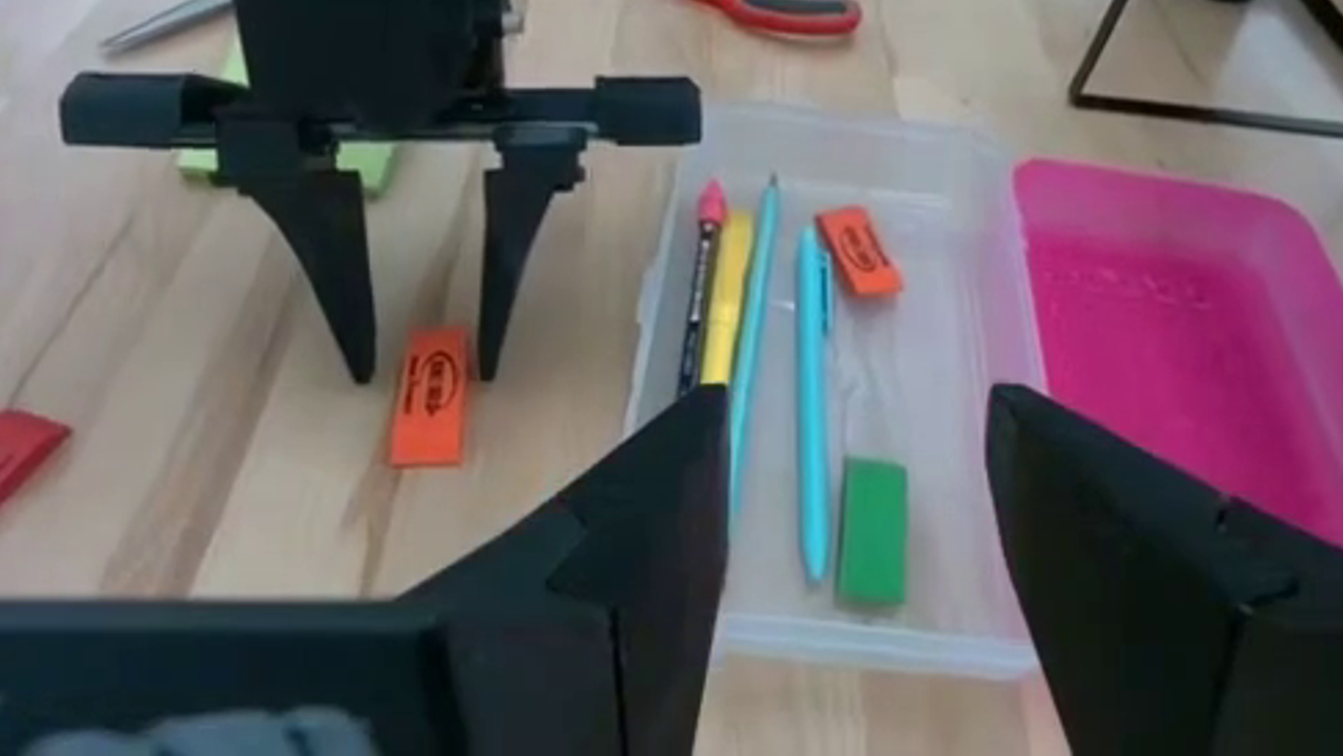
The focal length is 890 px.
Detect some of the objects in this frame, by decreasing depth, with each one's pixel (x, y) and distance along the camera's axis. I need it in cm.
- black pencil: [710, 202], 36.5 cm
- orange eraser: [850, 235], 36.4 cm
- blue pen: [814, 271], 34.7 cm
- clear plastic box: [911, 376], 33.3 cm
- blue pen: [751, 326], 32.8 cm
- yellow marker: [723, 315], 32.6 cm
- green block: [875, 509], 28.3 cm

